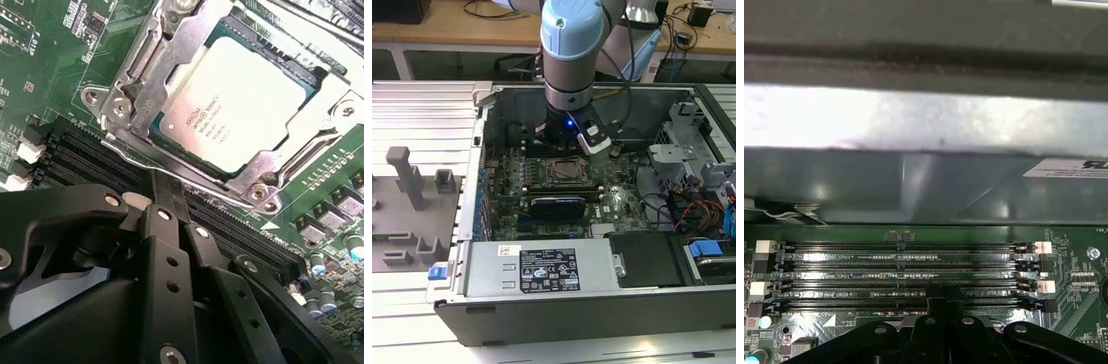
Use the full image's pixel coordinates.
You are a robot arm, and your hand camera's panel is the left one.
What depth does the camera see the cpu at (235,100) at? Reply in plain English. The depth at the cpu at (235,100) is 127 millimetres.
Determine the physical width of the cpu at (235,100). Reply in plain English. The cpu at (235,100) measures 44 millimetres across.
